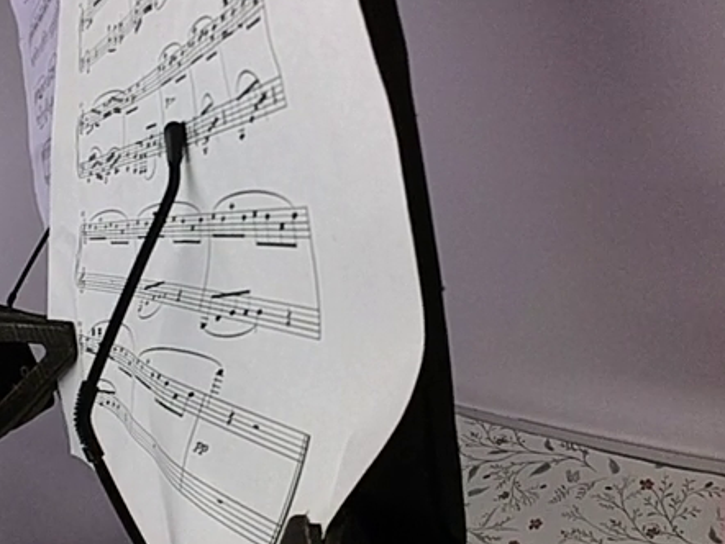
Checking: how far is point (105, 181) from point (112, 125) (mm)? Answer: 21mm
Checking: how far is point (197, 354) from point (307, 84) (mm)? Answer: 77mm
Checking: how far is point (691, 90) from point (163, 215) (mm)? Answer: 514mm
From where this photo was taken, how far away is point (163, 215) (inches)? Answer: 5.8in
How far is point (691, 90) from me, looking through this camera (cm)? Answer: 46.0cm
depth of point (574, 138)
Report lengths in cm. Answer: 57.9cm
